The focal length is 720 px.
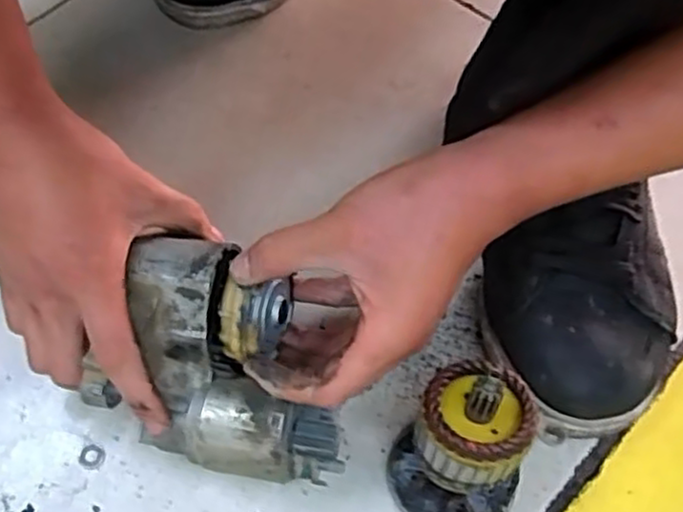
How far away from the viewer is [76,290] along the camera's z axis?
34.6 cm

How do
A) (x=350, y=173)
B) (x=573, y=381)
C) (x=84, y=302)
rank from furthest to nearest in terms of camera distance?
(x=350, y=173), (x=573, y=381), (x=84, y=302)

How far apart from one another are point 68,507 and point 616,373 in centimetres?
31.1

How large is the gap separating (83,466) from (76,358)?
0.075 m

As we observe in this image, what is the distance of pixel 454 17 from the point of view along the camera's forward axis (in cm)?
62.1

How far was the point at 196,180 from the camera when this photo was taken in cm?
51.0

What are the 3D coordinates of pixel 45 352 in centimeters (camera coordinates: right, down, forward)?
(-16.2, 5.3, 37.2)

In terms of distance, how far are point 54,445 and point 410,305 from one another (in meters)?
0.227

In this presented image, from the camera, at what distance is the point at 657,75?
0.310 m

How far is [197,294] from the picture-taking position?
0.366 meters

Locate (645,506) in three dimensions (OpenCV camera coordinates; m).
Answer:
(0.166, 0.141, 0.414)

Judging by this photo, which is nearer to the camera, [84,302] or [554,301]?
[84,302]

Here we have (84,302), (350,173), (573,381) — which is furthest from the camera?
(350,173)

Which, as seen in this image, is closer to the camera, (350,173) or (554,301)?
(554,301)

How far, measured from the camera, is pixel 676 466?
1.400 feet

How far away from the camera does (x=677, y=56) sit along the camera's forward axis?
0.306m

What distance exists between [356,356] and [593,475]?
17.4cm

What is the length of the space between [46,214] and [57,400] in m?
0.135

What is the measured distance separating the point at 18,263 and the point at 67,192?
0.160 feet

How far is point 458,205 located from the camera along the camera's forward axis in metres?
0.339

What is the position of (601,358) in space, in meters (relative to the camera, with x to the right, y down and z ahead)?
(0.136, 0.056, 0.402)

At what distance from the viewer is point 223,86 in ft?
1.818

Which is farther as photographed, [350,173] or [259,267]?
[350,173]
